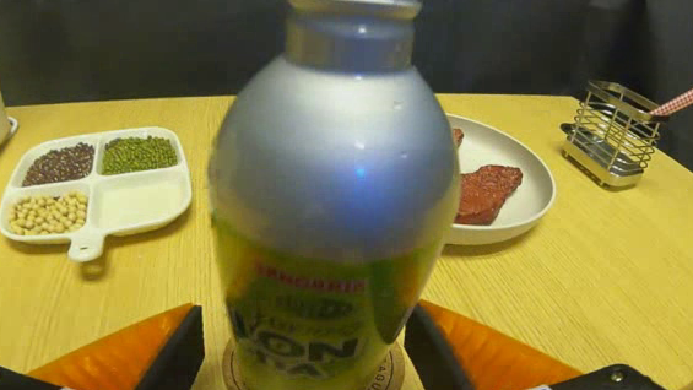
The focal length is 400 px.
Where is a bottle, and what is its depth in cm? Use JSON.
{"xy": [336, 156], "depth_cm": 7.4}
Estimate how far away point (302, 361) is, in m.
0.106
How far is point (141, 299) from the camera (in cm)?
21.4
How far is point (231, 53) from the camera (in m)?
0.550
